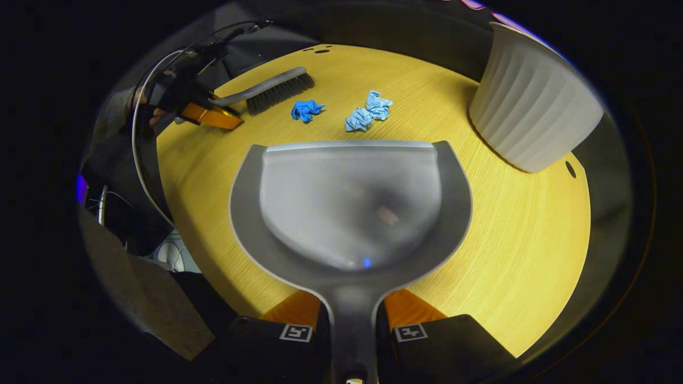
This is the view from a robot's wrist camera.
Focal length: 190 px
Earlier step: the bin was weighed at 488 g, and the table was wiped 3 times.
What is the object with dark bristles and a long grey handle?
It is a hand brush for sweeping.
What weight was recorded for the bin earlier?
488 g
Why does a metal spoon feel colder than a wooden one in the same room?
Metal conducts heat away from your hand faster than wood does.
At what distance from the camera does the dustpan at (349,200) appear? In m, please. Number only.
0.175
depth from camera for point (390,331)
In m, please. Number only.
0.065
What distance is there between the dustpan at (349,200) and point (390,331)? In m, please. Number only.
0.131
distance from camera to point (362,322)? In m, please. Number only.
0.084
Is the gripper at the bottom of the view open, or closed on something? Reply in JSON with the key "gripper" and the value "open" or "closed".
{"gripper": "closed"}
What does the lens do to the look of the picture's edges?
The wide fisheye lens curves the scene and leaves dark, rounded borders around it.
